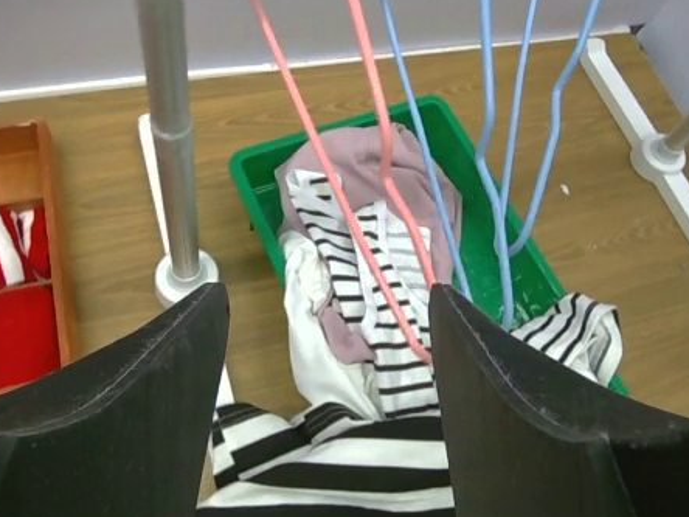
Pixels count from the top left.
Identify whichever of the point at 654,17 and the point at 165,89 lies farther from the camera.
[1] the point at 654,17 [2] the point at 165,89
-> 1
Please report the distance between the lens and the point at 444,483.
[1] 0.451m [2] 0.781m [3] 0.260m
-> 1
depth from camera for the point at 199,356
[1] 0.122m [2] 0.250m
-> 1
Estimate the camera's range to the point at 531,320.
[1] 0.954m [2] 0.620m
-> 2
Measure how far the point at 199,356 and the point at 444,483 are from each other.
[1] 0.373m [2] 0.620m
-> 1
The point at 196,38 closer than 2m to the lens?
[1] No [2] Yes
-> 2
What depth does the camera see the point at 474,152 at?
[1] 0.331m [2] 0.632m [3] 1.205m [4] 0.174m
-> 2
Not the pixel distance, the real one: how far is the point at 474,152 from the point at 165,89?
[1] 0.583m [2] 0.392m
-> 2
